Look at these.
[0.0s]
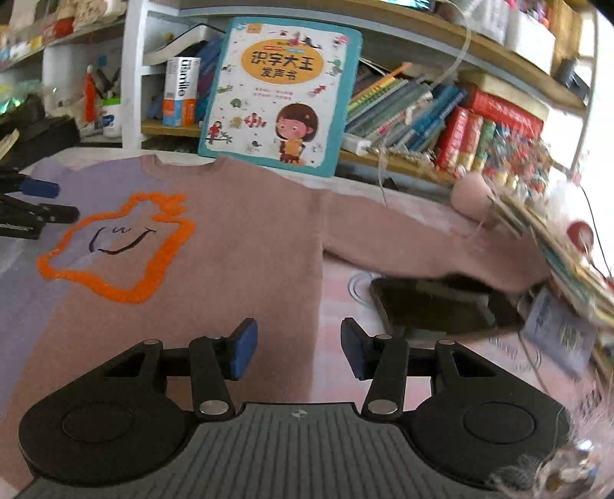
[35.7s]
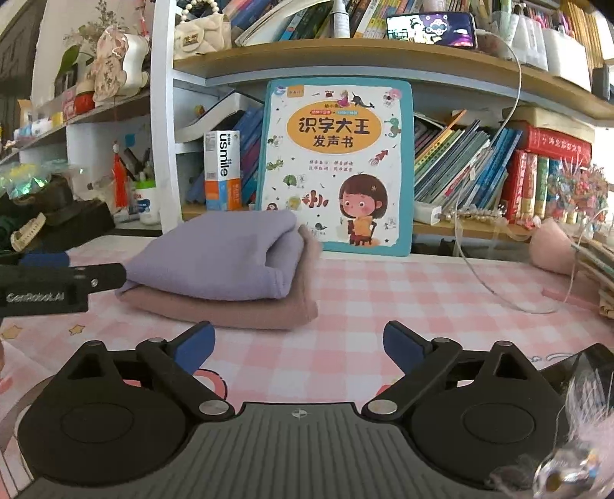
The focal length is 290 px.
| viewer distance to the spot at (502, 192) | 42.6 cm |
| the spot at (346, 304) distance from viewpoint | 28.4 cm |
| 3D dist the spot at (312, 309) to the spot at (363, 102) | 33.4 cm |
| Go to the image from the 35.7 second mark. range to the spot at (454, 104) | 47.0 cm |
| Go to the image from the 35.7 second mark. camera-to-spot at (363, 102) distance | 39.2 cm |
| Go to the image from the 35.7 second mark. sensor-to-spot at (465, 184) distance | 43.2 cm |
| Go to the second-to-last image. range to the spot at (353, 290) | 23.8 cm |
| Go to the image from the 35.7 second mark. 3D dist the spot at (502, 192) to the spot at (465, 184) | 8.7 cm |
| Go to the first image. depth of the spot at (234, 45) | 40.1 cm |
